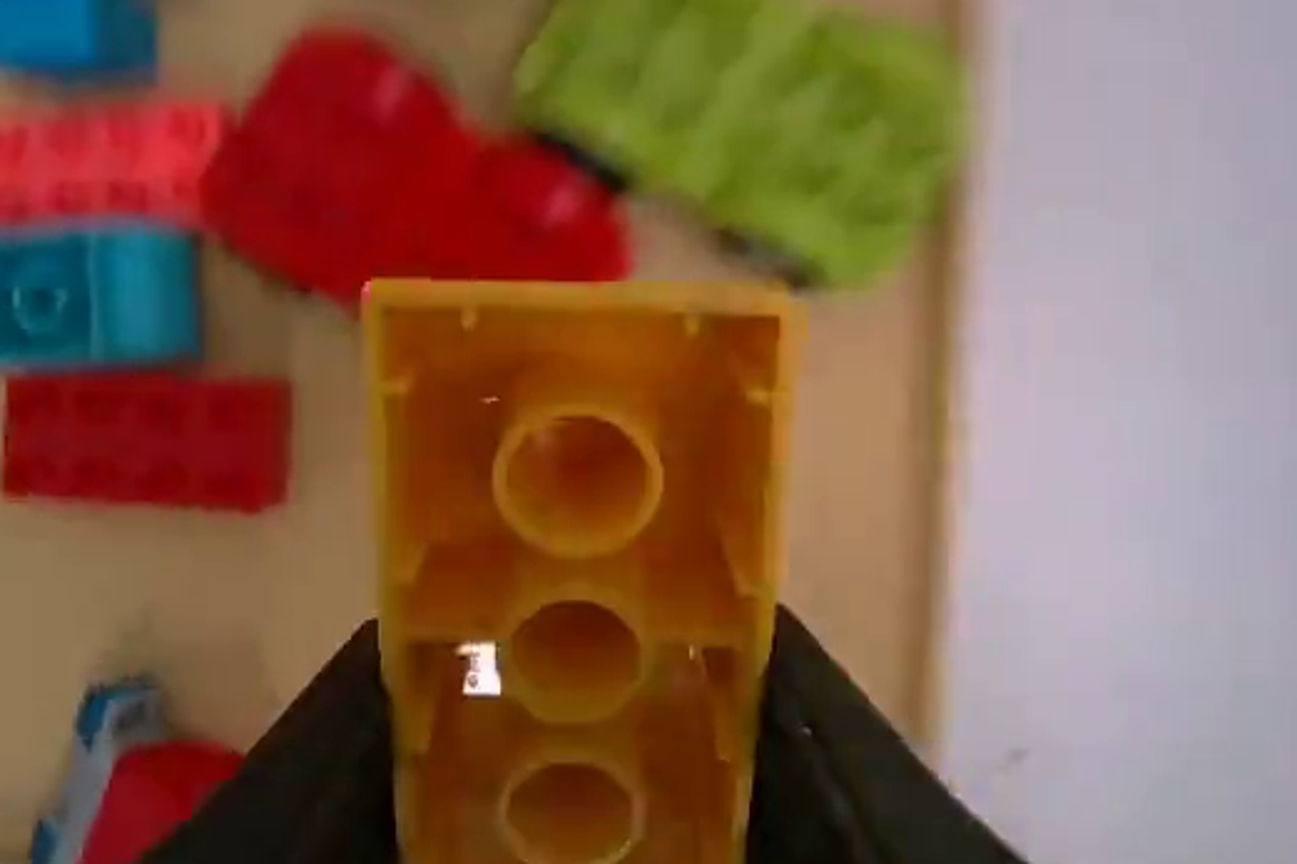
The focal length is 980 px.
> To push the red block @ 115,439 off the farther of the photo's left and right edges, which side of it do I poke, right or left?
Left.
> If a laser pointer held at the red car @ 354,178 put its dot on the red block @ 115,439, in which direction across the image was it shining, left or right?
Left.
